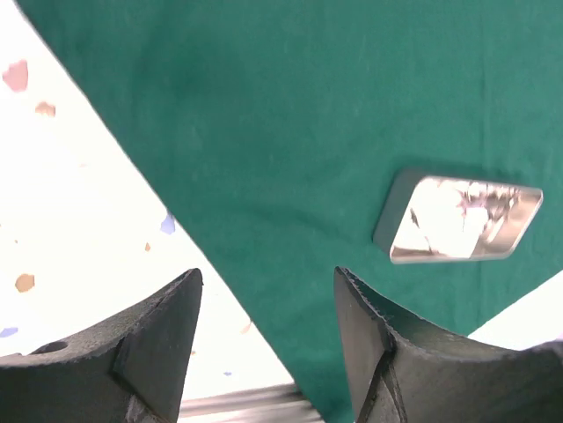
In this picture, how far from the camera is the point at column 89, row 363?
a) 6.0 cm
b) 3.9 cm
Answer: a
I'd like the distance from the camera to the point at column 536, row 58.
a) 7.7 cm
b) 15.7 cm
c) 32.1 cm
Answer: c
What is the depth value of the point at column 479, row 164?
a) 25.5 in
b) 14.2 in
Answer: b
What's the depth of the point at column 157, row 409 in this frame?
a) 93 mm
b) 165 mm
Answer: a
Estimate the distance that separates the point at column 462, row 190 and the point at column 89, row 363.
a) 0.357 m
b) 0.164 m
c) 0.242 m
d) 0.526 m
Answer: a
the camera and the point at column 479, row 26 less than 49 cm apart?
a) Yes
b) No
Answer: a
